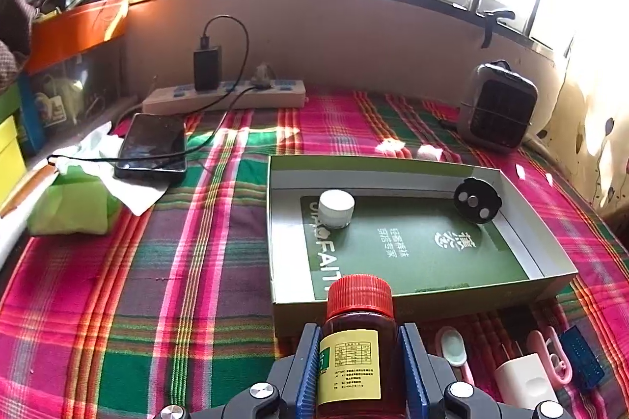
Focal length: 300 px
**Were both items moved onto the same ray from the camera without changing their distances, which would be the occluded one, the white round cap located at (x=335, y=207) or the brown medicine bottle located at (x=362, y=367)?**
the white round cap

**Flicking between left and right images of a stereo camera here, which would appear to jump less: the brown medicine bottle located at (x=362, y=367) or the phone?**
the phone

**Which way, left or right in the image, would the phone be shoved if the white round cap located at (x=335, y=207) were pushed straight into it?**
left

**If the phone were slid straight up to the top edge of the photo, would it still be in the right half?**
no

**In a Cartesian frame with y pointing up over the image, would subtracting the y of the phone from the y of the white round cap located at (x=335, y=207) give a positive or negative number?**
negative

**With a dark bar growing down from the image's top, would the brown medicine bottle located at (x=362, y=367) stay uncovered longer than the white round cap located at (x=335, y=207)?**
yes

